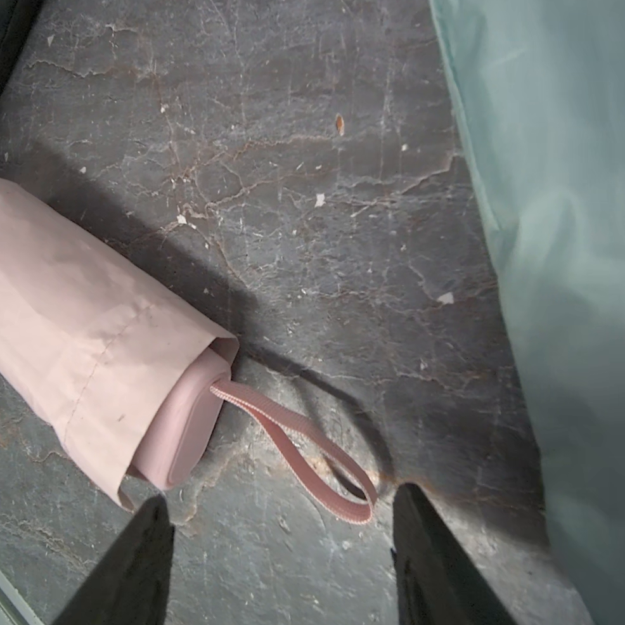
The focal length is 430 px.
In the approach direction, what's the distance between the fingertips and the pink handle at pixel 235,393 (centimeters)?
5.0 cm

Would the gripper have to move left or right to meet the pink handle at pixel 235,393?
Left

